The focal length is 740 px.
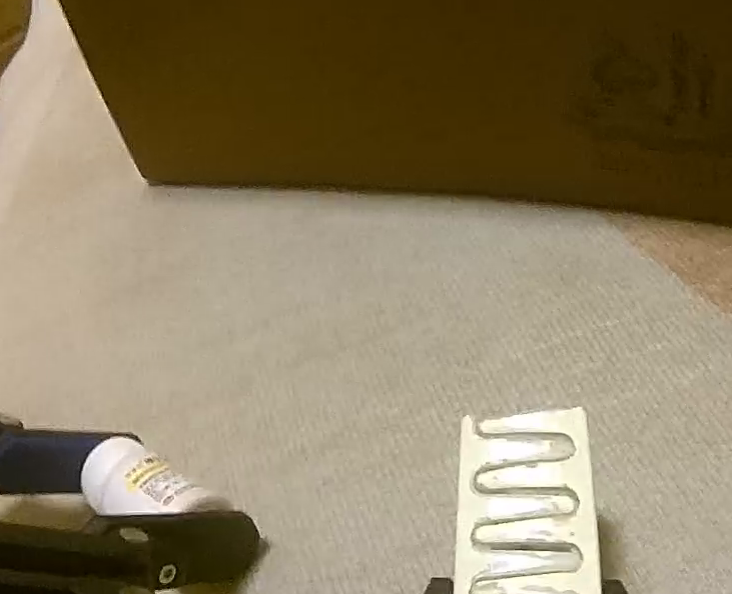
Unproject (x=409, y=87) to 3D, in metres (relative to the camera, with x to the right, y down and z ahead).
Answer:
(0.013, -0.073, 0.254)

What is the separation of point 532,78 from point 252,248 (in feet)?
0.421

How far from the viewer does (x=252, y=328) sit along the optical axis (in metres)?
0.265

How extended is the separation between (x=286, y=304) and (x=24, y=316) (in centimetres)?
13.7

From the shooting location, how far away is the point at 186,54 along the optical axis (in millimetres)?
282

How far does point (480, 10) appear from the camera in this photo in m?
0.219

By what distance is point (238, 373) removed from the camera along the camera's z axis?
25.2cm

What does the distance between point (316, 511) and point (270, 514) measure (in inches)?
0.56

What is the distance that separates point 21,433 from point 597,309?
178 millimetres

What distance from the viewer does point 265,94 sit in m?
0.282

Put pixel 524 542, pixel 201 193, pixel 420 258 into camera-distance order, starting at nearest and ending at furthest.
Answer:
pixel 524 542, pixel 420 258, pixel 201 193

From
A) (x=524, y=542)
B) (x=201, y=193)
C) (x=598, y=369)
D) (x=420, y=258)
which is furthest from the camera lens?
(x=201, y=193)

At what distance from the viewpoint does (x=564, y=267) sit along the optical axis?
245mm

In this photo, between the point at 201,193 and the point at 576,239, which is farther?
the point at 201,193

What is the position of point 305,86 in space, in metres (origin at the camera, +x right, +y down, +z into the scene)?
(-0.024, -0.078, 0.272)

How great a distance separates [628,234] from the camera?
0.248m

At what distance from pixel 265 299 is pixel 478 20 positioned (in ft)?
0.401

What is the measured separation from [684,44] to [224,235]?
19.2 centimetres

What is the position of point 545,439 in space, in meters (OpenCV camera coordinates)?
(0.033, 0.026, 0.134)

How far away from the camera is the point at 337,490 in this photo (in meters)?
0.208

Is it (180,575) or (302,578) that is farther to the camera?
(302,578)

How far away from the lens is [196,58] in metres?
0.281

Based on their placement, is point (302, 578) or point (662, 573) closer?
point (662, 573)
